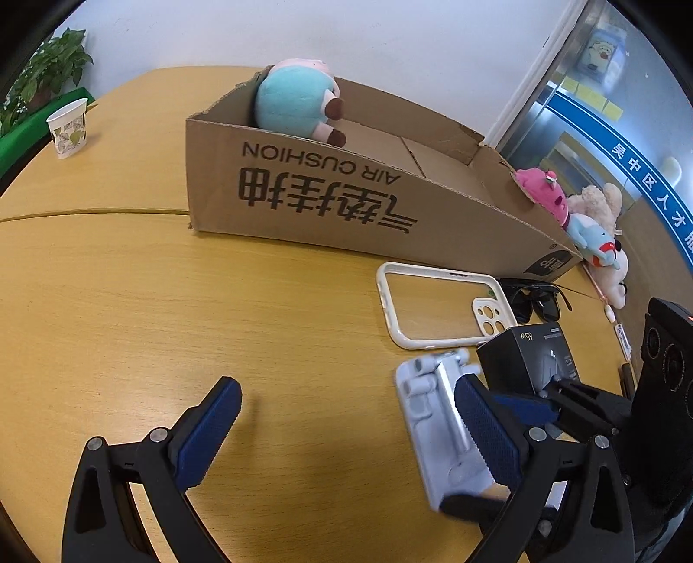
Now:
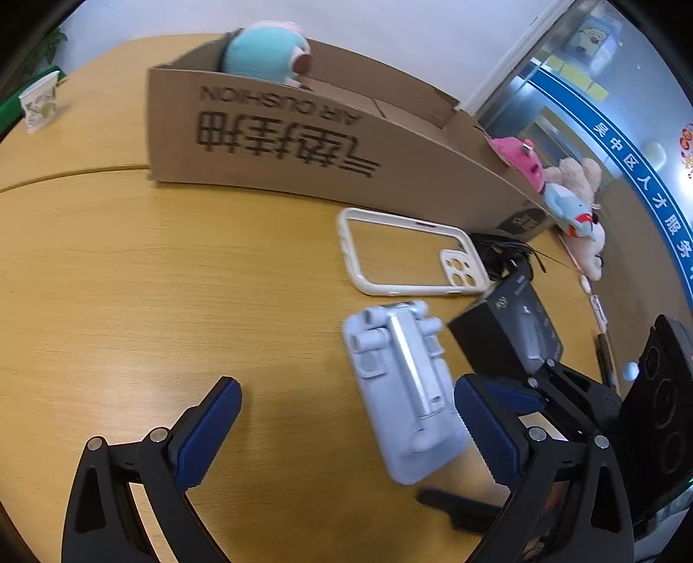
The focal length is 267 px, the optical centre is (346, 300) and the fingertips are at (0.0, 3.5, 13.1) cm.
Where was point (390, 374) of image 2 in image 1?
[435, 415]
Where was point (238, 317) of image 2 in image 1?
[280, 372]
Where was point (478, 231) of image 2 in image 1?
[508, 276]
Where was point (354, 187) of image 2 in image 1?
[392, 242]
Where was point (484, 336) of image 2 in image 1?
[507, 366]
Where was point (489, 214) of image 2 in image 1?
[518, 260]
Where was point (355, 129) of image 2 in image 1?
[394, 188]
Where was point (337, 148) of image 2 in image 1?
[376, 207]
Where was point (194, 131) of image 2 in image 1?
[236, 186]
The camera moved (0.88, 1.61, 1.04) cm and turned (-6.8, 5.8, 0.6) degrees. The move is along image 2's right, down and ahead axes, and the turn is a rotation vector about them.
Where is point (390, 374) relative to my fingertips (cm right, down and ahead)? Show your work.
Match in image 1: (435, 415)
Lens distortion: too large to triangulate
Depth by eye ≈ 14.8 cm
Right of the camera = (x − centre x) × depth ÷ focal length = (390 − 346) × 14.8 ÷ 267 = 2.4 cm
Down from the camera = (y − centre y) × depth ÷ focal length = (374 − 300) × 14.8 ÷ 267 = 4.1 cm
Offset = (right, down, depth) − fingertips = (2.4, 4.1, 14.8) − (0.0, 3.5, 13.1) = (2.4, 0.6, 1.7) cm
Between the fingers? maybe
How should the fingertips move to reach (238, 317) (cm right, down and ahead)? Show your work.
Match in image 1: (280, 372)
Lens distortion: too large to triangulate
Depth by eye ≈ 14.1 cm
Right of the camera ≈ -6.1 cm
Down from the camera ≈ 1.0 cm
Offset = (right, down, depth) − fingertips = (-6.1, 1.0, 14.1) − (0.0, 3.5, 13.1) = (-6.1, -2.5, 1.0) cm
Between the fingers? no
